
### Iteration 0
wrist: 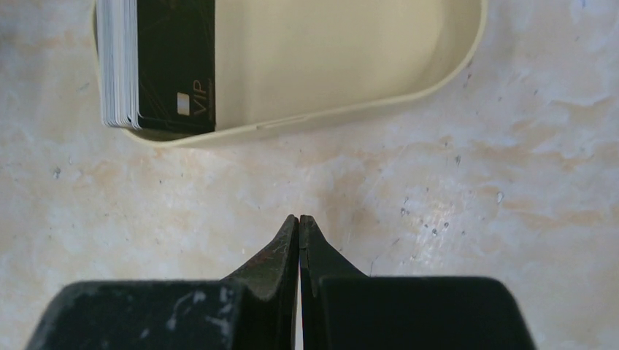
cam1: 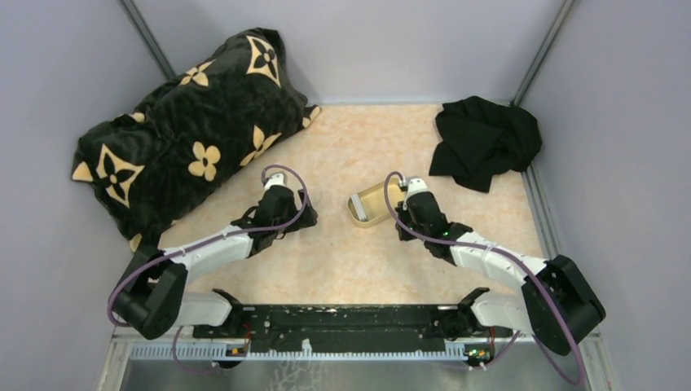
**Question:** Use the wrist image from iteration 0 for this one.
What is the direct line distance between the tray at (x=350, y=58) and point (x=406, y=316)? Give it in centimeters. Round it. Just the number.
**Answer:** 17

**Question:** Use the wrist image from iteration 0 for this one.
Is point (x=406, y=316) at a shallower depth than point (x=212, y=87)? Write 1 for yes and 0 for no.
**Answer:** 1


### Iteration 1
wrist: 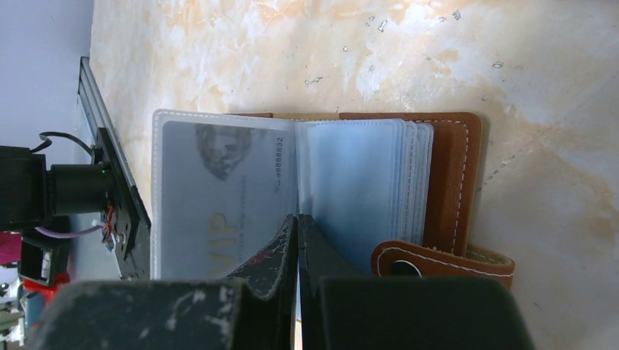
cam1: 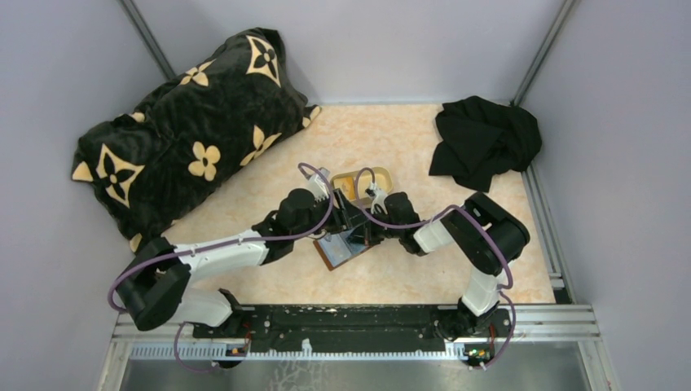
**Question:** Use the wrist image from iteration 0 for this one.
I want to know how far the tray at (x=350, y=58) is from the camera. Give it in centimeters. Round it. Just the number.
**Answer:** 18

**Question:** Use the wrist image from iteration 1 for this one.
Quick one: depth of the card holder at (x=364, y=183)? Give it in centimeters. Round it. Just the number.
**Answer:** 12

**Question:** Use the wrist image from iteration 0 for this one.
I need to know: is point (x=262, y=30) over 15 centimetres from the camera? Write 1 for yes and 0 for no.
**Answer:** 1

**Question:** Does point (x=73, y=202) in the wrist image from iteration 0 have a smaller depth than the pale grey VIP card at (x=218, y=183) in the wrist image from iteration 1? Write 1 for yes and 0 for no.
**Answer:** 0

